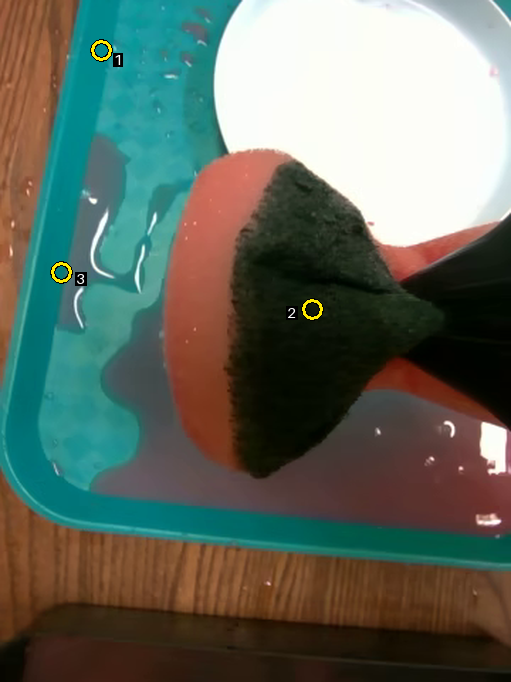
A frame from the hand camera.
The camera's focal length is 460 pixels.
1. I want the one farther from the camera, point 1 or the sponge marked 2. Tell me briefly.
Point 1 lies farther out.
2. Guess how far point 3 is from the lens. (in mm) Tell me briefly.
Roughly 241 mm from the viewpoint.
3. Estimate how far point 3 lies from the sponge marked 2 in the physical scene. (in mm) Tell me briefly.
204 mm
